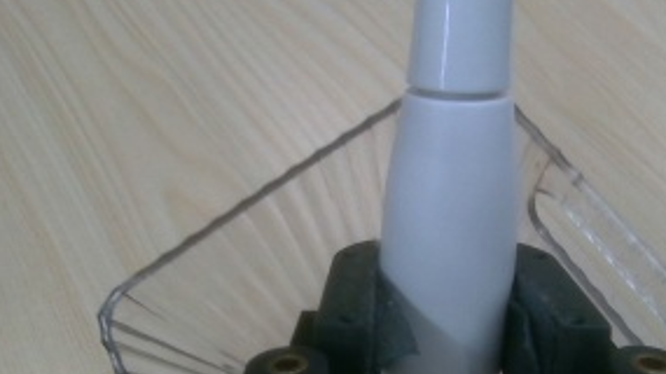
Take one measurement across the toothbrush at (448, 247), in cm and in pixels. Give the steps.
True size ≈ 2.3 cm
Edges: (381, 247), (515, 248)
Size in the image = √((515 − 381)² + (248 − 247)²) = 134 px
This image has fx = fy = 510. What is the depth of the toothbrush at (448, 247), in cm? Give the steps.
Depth = focal length × true size ÷ size in the image = 510 × 2.3 ÷ 134 = 8.8 cm
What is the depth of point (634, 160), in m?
0.228
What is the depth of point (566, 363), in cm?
7.3
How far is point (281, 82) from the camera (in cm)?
24.9
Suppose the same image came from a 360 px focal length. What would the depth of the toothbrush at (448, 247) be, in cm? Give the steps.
Depth = focal length × true size ÷ size in the image = 360 × 2.3 ÷ 134 = 6.2 cm
